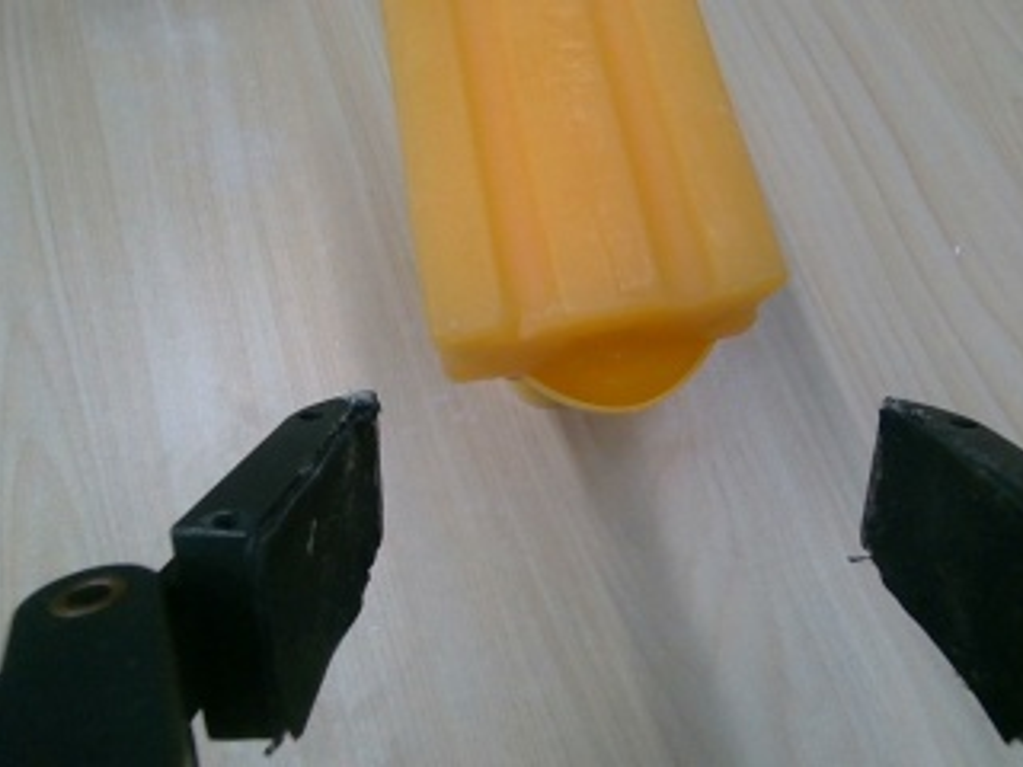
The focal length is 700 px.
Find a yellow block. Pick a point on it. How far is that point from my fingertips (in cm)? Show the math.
Where the fingertips would meet: at (609, 436), depth ≈ 11.2 cm
Yellow block: at (599, 257), depth ≈ 13.4 cm
Forward = object depth - fingertip depth = 13.4 - 11.2 = 2.2 cm
Right of the fingertips ≈ 0.0 cm
Down from the fingertips ≈ -3.3 cm
Distance = √(forward² + right² + down²) = √(2.2² + 0.0² + (-3.3)²) = 4.0 cm
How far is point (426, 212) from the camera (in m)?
0.137
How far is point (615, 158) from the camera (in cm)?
14.0
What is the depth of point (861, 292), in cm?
22.7
